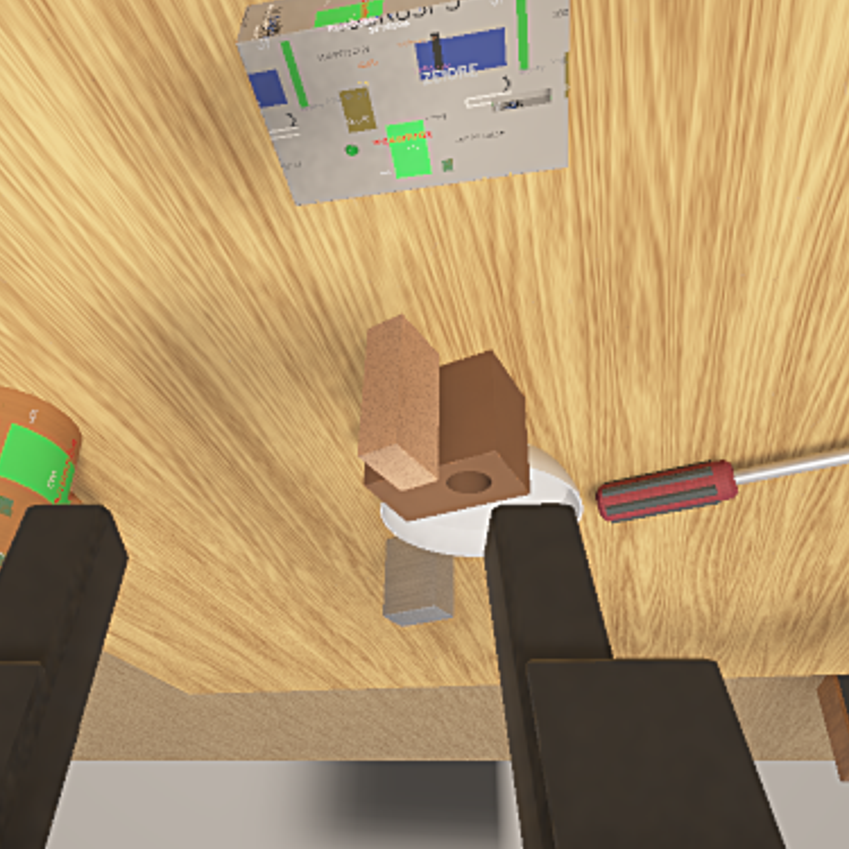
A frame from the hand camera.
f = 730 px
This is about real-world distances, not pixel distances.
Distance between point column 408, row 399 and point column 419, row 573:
21.2 cm
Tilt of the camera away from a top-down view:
55 deg
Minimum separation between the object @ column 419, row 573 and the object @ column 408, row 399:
17.5 cm
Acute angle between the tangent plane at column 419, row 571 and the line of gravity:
0 deg
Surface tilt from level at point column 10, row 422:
87 deg
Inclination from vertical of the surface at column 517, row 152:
90 deg
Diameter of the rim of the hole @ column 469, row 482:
2.1 cm
